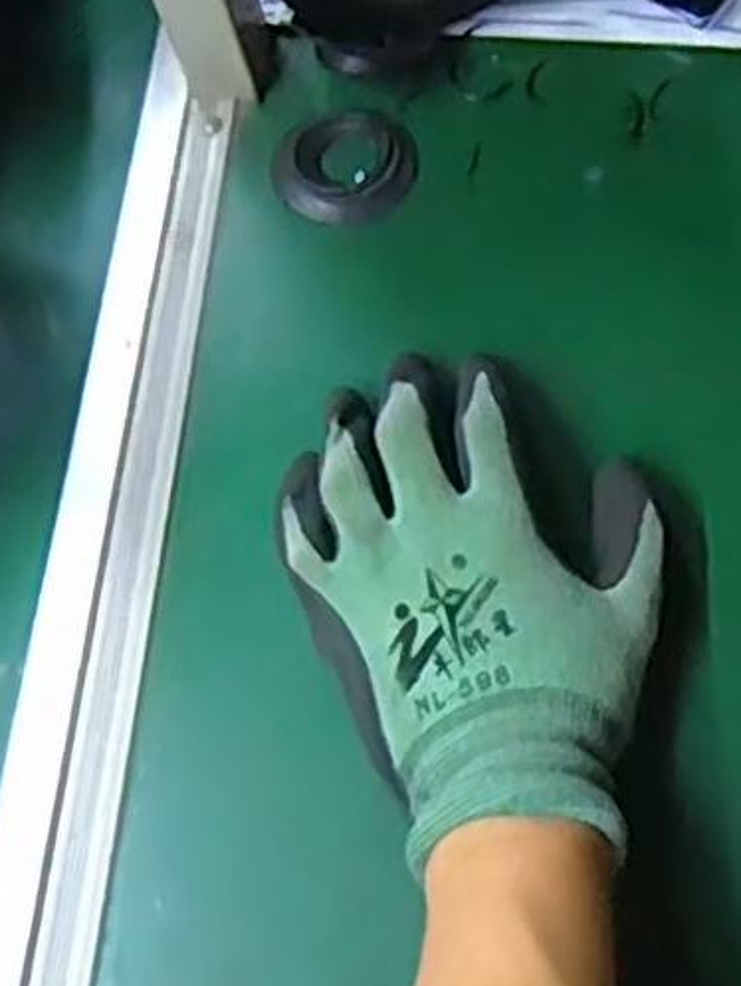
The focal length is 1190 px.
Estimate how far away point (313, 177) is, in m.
0.50
